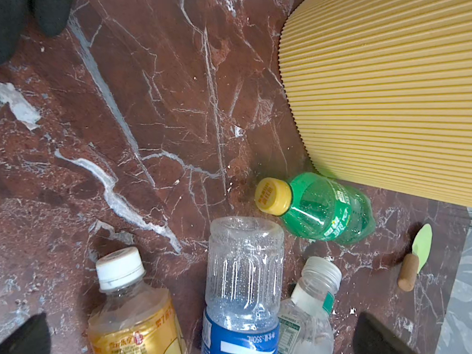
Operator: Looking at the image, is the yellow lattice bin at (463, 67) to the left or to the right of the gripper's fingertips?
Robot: right
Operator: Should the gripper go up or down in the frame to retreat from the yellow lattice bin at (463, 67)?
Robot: down
